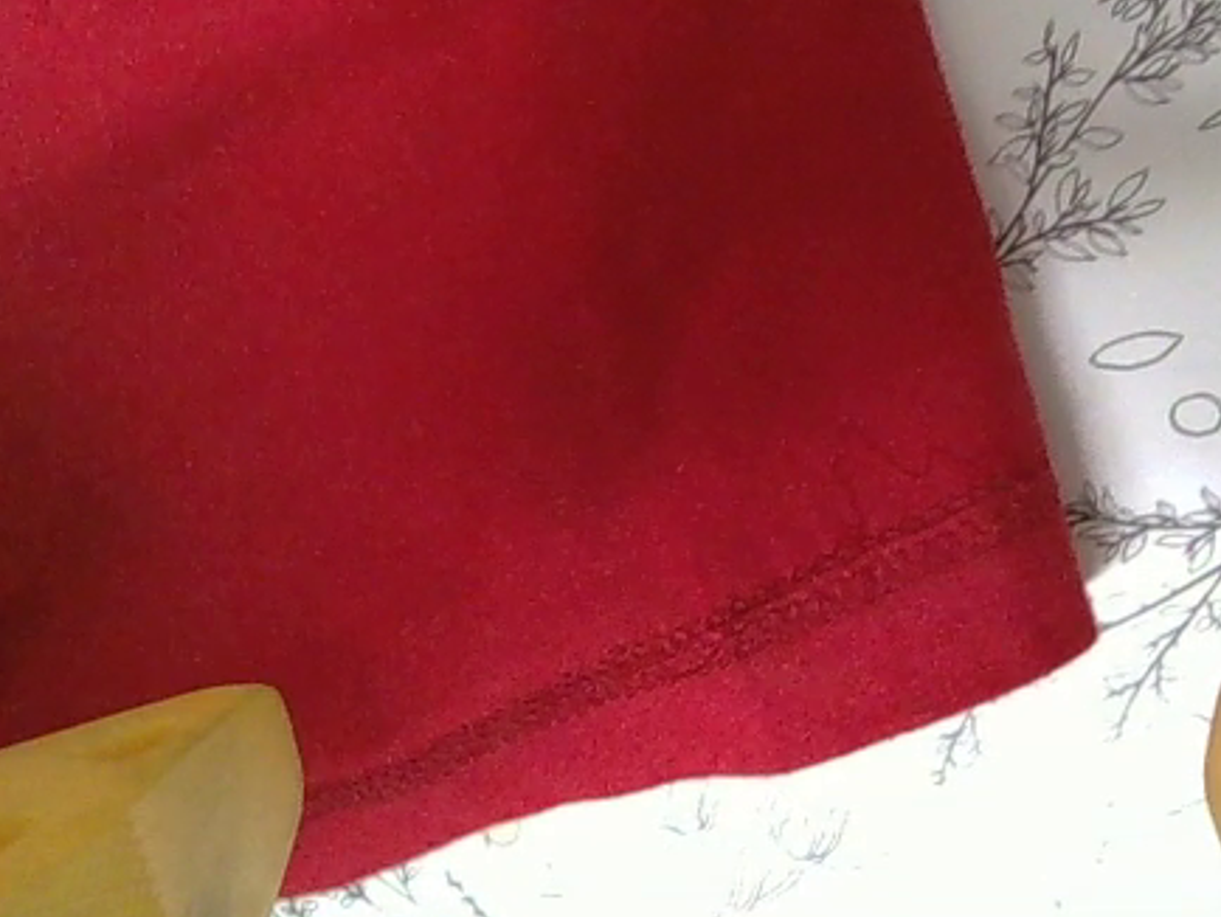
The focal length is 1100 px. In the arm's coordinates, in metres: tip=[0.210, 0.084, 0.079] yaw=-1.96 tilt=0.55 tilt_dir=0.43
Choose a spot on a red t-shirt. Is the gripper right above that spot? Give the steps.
Red t-shirt: pixel (414, 291)
Spot straight below the gripper: (936, 535)
Offset right in the picture ~ -0.082 m
Offset up in the picture ~ 0.033 m
Picture right, in the arm's axes = (cos(yaw), sin(yaw)) = (cos(-1.96), sin(-1.96)) = (-0.379, -0.925)
Picture up, in the arm's axes = (-sin(yaw), cos(yaw)) = (0.925, -0.379)
Move = offset right * picture right + offset up * picture up = -0.082 * (-0.379, -0.925) + 0.033 * (0.925, -0.379) = (0.062, 0.063) m
Goal = tip + move = (0.210, 0.084) + (0.062, 0.063) = (0.272, 0.147) m
Length of the move = sqrt(0.062**2 + 0.063**2) = 0.088 m
Lined up (within 0.02 m)? 0.088 >= 0.02, so no
